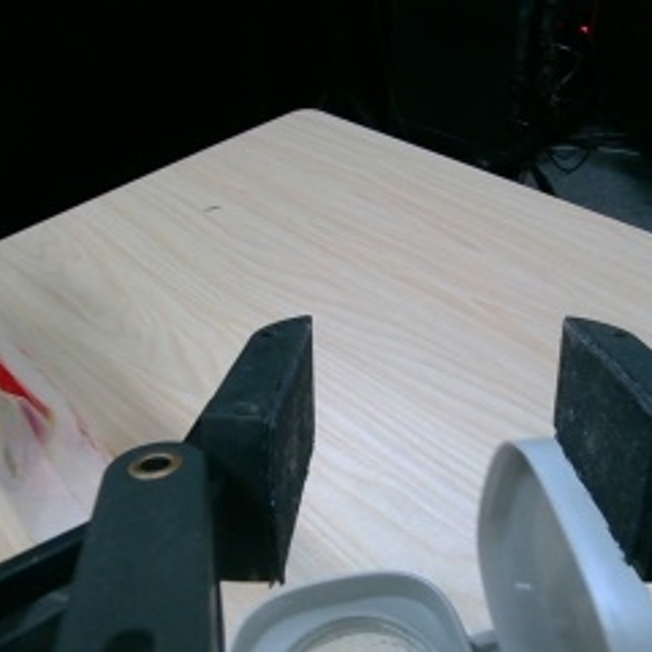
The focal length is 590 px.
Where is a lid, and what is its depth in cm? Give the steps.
Pixel: (387, 612)
Opposite edges: (254, 612), (455, 612)
Size in the image = 455 − 254 = 201 px
True size ≈ 6.4 cm
Distance = focal length × true size ÷ size in the image = 590 × 6.4 ÷ 201 = 18.8 cm
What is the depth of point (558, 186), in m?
1.728
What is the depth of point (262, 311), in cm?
44.7
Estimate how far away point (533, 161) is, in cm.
176.8
